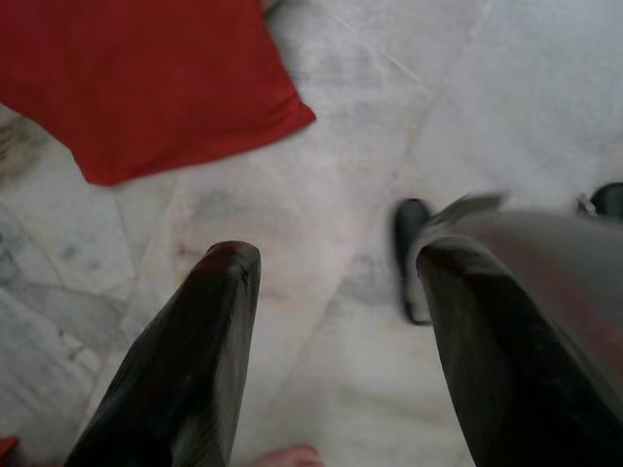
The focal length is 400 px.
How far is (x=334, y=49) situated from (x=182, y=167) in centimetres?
30.4

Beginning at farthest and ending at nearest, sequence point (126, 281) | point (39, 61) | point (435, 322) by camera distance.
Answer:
point (126, 281) → point (39, 61) → point (435, 322)

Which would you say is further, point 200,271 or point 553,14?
point 553,14

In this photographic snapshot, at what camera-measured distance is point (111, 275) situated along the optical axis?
707 mm

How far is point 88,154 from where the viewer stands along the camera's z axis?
22.39 inches

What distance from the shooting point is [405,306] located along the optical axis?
638 millimetres

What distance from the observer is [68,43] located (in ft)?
1.315

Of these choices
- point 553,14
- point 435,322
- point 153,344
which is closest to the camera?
point 153,344

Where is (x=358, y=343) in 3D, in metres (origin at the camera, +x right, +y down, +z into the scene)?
(0.078, 0.191, 0.658)

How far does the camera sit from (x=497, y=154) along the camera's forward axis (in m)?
0.585

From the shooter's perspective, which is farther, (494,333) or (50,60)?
(50,60)

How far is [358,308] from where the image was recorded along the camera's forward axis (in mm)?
649

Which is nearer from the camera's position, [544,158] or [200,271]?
[200,271]

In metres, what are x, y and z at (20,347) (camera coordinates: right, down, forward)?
(-0.582, 0.238, 0.788)

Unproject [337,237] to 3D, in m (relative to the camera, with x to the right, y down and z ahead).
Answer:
(0.041, 0.013, 0.636)

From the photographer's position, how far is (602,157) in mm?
568

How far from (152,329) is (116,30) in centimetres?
43.0

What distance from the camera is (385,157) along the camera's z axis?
60.7 cm

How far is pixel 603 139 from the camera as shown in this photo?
1.855ft

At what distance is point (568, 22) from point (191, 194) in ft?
2.025

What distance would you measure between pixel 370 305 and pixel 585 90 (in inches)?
17.58

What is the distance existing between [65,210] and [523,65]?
77.9 centimetres

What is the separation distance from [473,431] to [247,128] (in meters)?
0.556
